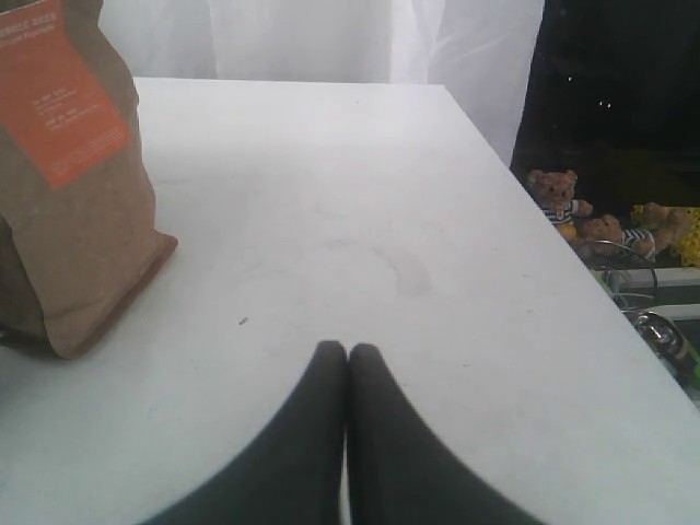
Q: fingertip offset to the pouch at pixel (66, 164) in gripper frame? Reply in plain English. Relative to the jaws and in their own frame, the pouch at pixel (66, 164) is 146mm left, 9mm up and 182mm forward.
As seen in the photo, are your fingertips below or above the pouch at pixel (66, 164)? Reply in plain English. The fingertips appear below the pouch at pixel (66, 164) in the photo.
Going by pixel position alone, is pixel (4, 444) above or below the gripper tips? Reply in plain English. In the image, pixel (4, 444) is below the gripper tips.
